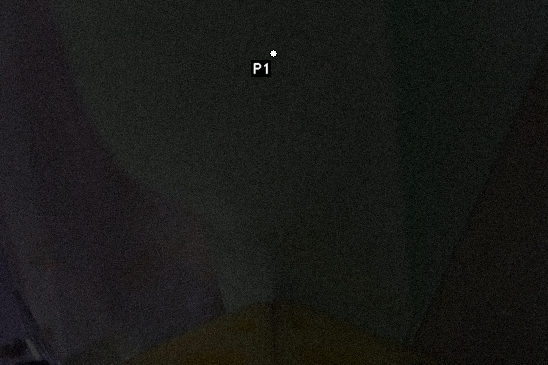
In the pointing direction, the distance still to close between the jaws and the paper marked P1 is 0.4 inches.
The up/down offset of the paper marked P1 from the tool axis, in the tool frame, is 2.2 inches up.
